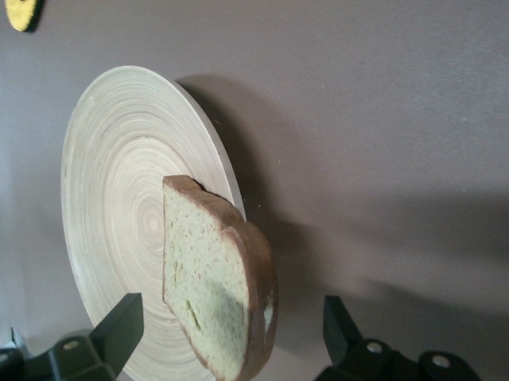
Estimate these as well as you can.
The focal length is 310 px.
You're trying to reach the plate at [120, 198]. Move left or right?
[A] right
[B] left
B
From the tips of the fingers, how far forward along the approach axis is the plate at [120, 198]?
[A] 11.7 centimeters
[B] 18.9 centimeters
B
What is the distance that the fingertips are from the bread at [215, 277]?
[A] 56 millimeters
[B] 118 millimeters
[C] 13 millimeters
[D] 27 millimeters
D
